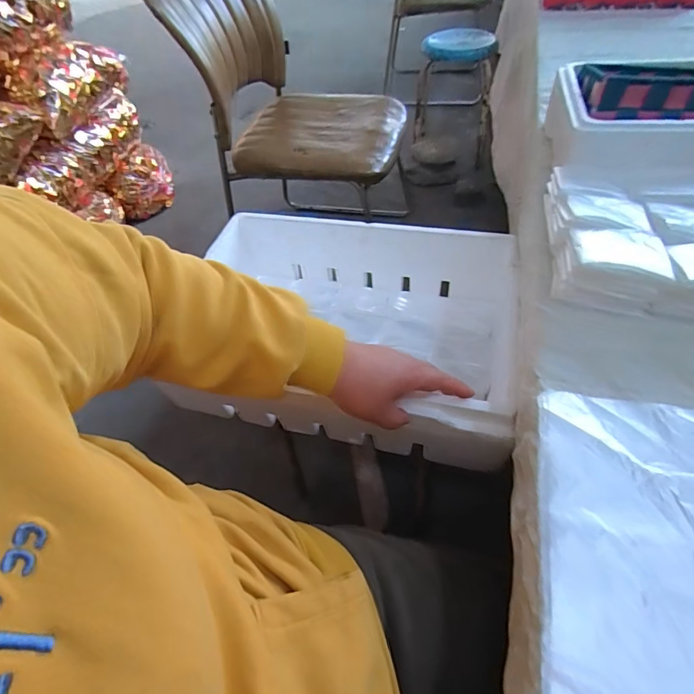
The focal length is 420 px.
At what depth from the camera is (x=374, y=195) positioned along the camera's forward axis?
164.5cm

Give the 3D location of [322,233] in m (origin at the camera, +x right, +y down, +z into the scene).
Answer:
(-0.038, -0.176, 0.655)

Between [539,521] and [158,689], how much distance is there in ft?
0.868

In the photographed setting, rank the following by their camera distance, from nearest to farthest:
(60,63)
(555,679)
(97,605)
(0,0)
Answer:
(97,605)
(555,679)
(0,0)
(60,63)

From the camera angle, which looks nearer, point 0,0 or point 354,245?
point 354,245

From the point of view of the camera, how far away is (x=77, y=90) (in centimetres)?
118.6

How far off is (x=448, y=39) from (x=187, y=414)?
4.928 ft

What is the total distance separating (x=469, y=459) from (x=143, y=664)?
424 millimetres

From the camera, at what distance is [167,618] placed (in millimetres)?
158

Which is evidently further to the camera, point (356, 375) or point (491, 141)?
point (491, 141)

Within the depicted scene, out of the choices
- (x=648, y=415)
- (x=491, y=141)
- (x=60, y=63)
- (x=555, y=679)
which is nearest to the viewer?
(x=555, y=679)

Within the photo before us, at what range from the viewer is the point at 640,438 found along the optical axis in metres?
0.338

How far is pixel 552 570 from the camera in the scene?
0.943 ft

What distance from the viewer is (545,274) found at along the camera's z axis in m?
0.469

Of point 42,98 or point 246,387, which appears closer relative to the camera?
point 246,387

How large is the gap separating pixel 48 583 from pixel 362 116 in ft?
3.942

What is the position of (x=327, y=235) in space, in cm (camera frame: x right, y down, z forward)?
(-3.0, -17.3, 65.4)

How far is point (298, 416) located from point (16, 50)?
131.9cm

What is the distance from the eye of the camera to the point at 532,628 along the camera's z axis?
279mm

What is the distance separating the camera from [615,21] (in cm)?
102.0

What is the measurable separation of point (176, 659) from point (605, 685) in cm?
25.0

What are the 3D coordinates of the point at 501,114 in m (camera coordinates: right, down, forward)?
(0.579, -0.871, 1.582)

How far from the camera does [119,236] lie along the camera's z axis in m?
0.296
